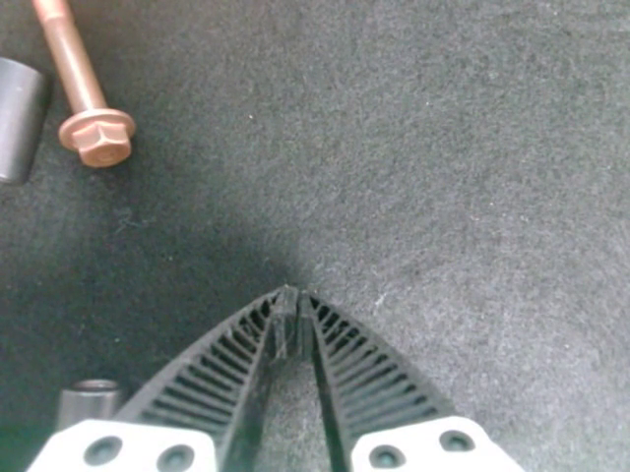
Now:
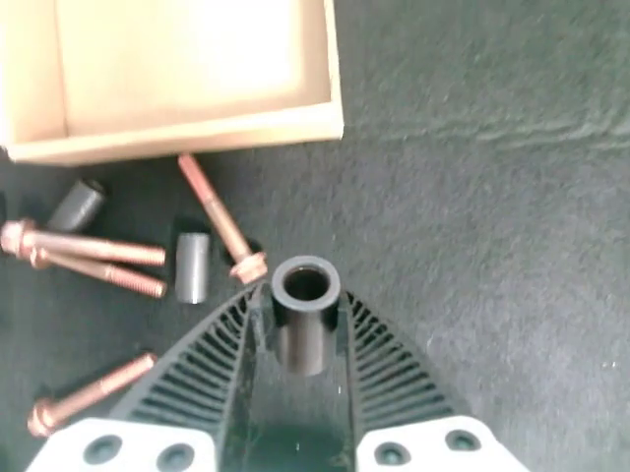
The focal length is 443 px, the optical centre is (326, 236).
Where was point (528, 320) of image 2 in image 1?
[536, 280]
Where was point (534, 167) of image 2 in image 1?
[559, 58]
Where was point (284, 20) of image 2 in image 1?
out of view
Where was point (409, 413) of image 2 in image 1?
on the gripper
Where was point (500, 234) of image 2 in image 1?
[505, 145]
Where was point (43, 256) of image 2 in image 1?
out of view
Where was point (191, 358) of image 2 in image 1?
on the gripper
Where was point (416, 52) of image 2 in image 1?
out of view
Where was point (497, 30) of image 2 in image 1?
out of view
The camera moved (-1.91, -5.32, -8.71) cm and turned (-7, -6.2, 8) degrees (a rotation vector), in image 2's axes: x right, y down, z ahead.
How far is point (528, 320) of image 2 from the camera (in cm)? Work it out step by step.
Match in image 1: (536, 280)
Lens distortion: small
Without the rotation = (536, 280) rotated by (7, 6.2, -8) degrees = (598, 192)
Shift in y = 192 - 320 = -128 px
Pixels from centre = 192 - 236 = -44 px
Depth = (focal length * move down - pixels from centre * move ahead) / shift = (443 * (-5.32) - (-44) * (-8.71)) / (-128) = (-2356.76 - 383.24) / (-128) = -2740 / (-128) = 21.4 cm
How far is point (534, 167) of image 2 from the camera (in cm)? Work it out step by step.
Match in image 1: (559, 58)
Lens distortion: small
Without the rotation = (559, 58) rotated by (7, 6.2, -8) degrees = (607, -63)
Shift in y = -63 - 167 = -230 px
Pixels from centre = -63 - 236 = -299 px
Depth = (focal length * move down - pixels from centre * move ahead) / shift = (443 * (-5.32) - (-299) * (-8.71)) / (-230) = (-2356.76 - 2604.29) / (-230) = -4961.05 / (-230) = 21.6 cm
